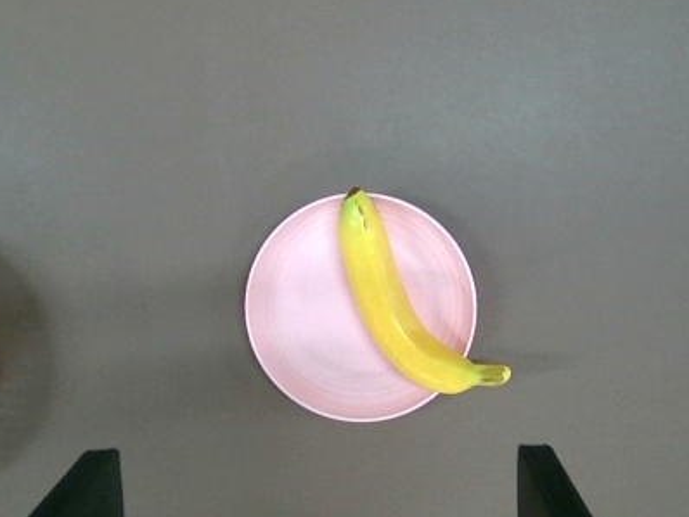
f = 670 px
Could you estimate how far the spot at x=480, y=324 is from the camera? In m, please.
0.591 m
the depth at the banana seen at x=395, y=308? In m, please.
0.549 m
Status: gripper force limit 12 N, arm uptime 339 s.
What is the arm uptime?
339 s
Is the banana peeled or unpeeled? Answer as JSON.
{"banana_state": "unpeeled"}
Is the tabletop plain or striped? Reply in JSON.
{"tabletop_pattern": "plain"}
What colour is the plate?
The plate is pale pink.
